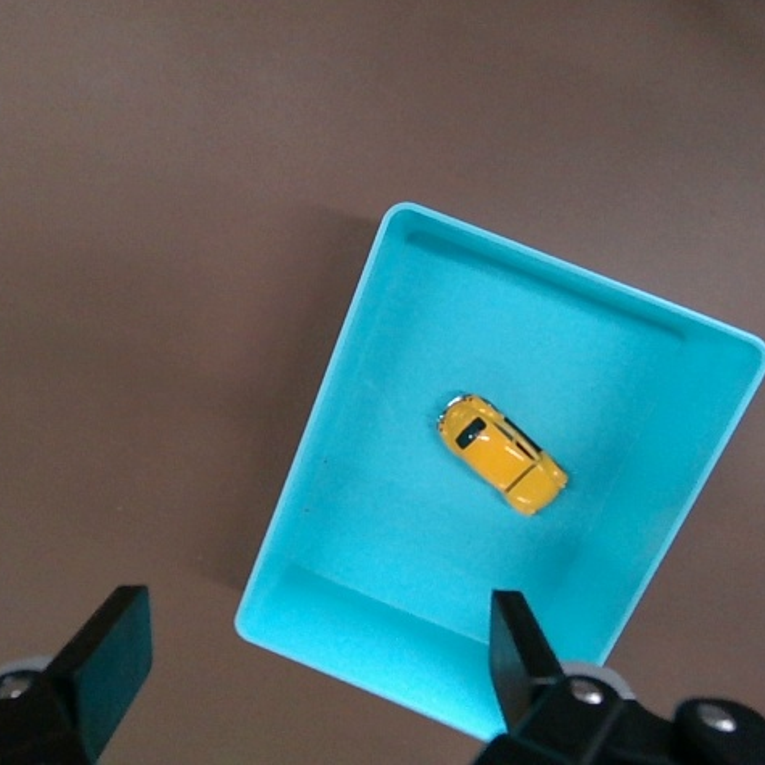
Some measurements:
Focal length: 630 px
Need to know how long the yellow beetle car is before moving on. My estimate is 10.5 cm.
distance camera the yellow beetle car I'd estimate 46.4 cm.
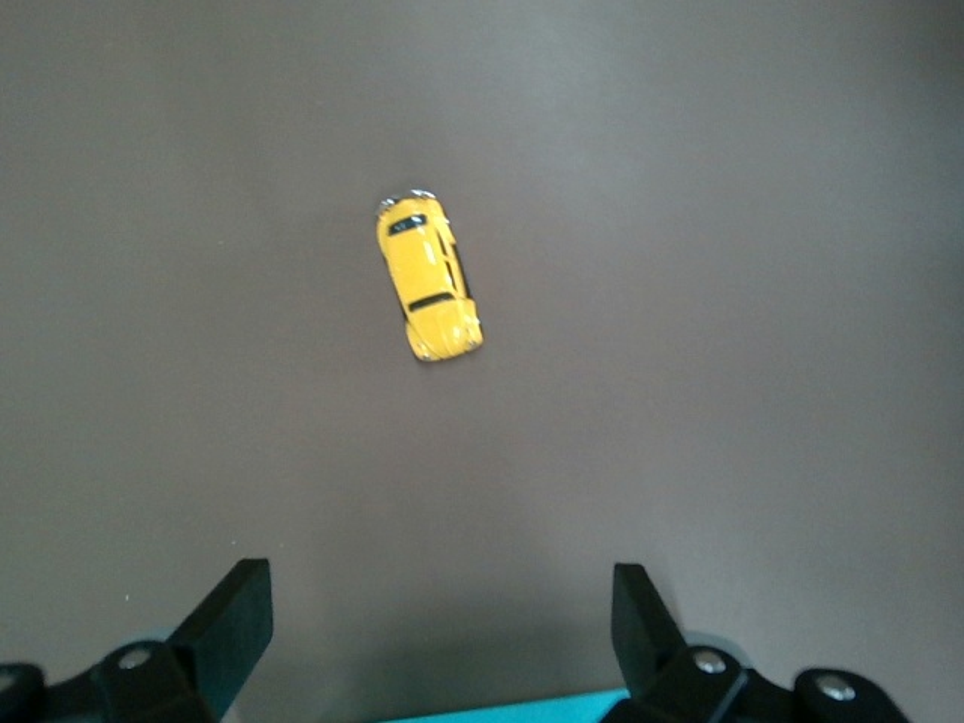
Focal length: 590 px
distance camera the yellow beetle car I'd estimate 35.6 cm.
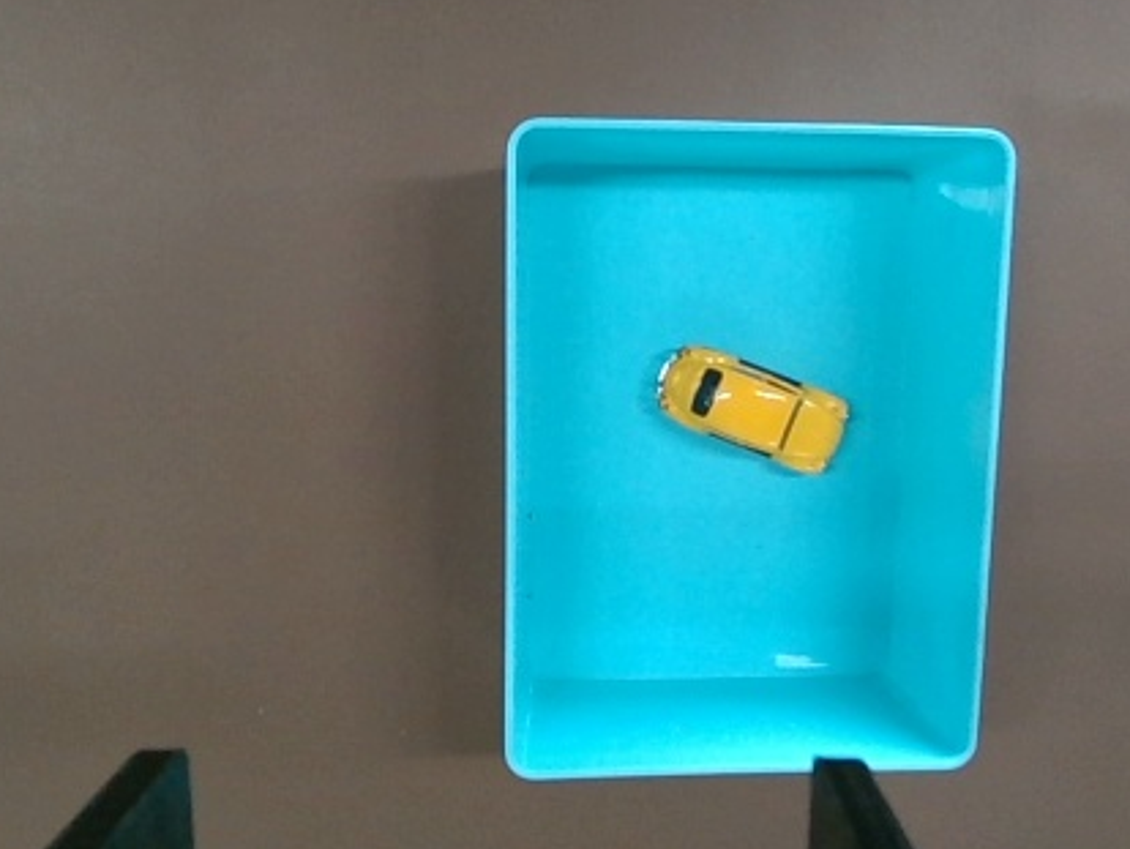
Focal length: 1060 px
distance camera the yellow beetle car I'd estimate 58.0 cm.
